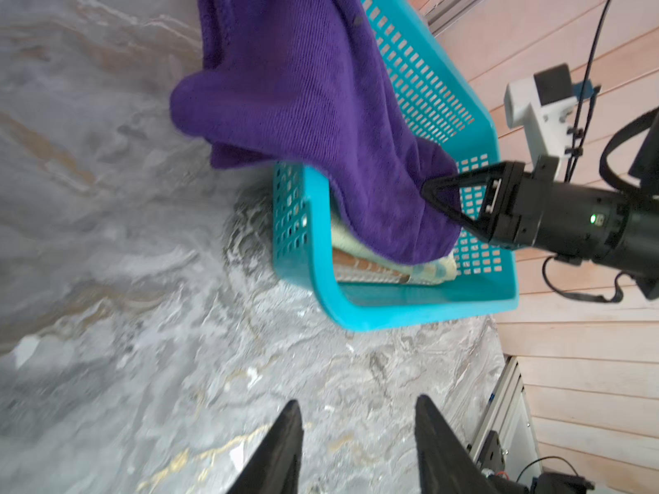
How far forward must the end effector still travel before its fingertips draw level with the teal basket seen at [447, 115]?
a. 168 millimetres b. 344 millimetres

b

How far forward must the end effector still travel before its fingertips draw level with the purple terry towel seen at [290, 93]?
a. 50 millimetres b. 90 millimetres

b

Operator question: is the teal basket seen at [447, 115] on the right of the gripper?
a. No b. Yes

b

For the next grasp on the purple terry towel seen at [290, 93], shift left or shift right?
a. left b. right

a

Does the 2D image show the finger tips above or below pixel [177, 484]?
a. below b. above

b

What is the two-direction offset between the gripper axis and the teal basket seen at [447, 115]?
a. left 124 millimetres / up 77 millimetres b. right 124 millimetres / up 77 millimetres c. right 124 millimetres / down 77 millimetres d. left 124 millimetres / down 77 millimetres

b

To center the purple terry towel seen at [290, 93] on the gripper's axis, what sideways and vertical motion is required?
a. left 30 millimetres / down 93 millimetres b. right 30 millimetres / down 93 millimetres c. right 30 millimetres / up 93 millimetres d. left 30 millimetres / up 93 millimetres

d

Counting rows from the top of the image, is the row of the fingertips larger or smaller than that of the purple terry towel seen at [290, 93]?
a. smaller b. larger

b

